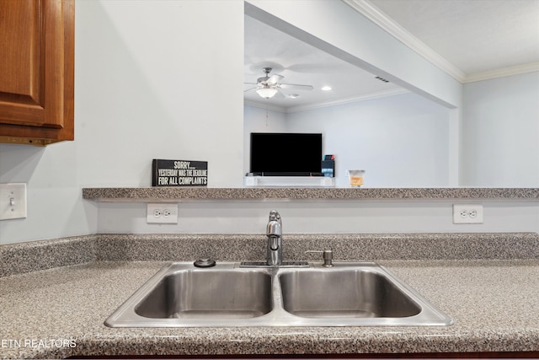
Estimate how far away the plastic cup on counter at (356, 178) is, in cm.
152.1
